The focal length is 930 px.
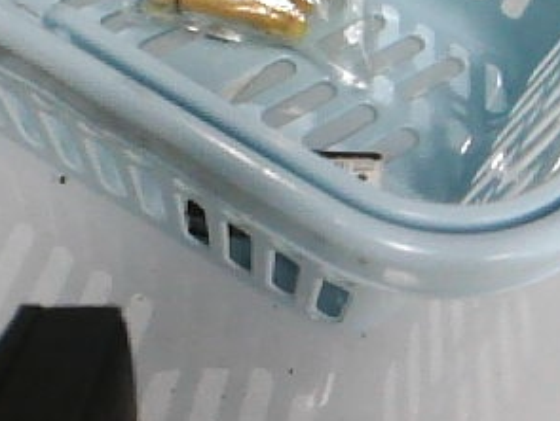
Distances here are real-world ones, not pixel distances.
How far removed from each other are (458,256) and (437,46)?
0.254m

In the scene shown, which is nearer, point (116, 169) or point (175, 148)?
point (175, 148)

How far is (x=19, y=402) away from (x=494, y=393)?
12.49 inches

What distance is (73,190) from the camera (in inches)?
15.91

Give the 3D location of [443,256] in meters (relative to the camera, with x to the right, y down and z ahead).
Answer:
(0.036, 0.010, 0.204)

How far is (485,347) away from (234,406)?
10.6 centimetres

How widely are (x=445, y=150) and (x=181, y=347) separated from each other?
0.471 feet

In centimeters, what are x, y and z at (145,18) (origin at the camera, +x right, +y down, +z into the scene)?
(-6.3, -9.0, 43.3)

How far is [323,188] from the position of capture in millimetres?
210

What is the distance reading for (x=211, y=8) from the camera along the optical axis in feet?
1.296

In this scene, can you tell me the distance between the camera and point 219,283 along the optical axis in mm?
395

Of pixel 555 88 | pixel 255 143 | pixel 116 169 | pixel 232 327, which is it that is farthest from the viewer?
pixel 232 327

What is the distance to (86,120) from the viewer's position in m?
0.225

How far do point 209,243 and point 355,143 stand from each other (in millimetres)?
86

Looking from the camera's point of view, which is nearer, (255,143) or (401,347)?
(255,143)

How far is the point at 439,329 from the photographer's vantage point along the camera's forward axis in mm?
394

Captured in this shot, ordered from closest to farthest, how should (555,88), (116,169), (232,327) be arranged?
(555,88), (116,169), (232,327)

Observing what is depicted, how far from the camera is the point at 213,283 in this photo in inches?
15.53

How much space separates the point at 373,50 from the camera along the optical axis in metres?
0.435

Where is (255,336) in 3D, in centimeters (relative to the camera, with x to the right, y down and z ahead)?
(-1.0, 5.1, 38.8)

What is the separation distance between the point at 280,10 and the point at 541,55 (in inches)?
4.68

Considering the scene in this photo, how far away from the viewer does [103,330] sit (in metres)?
0.106

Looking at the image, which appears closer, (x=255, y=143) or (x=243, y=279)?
(x=255, y=143)
